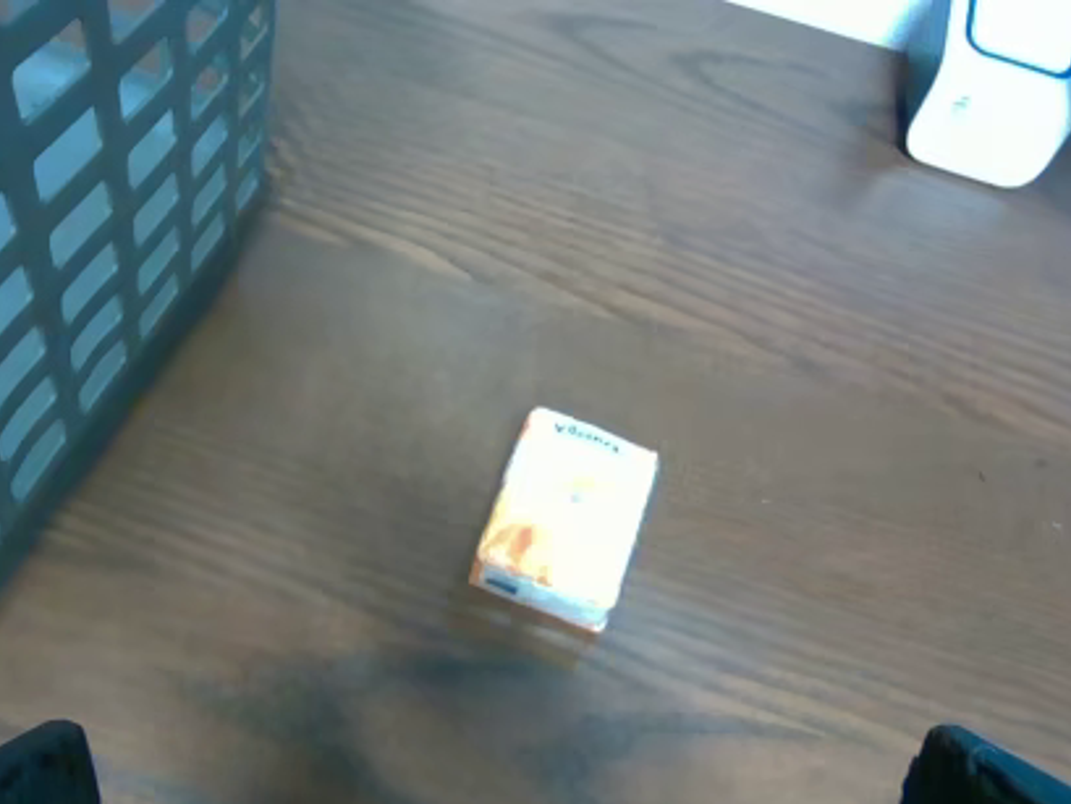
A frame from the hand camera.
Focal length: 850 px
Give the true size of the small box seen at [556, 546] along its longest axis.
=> 2.9 in
